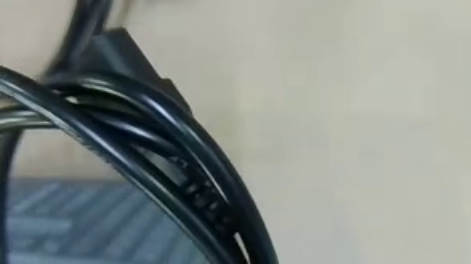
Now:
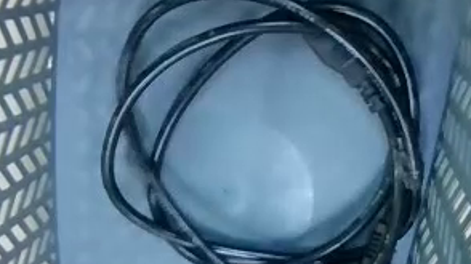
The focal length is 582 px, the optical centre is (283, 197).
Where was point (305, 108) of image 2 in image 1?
out of view
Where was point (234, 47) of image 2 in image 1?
out of view
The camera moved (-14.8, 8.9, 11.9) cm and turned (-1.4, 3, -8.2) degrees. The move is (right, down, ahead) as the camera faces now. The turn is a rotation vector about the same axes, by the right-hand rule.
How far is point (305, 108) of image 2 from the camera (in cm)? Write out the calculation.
In image 1: out of view, so can't triangulate
Estimated depth ≈ 28.1 cm
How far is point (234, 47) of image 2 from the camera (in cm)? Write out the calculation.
In image 1: out of view, so can't triangulate
Estimated depth ≈ 27.0 cm
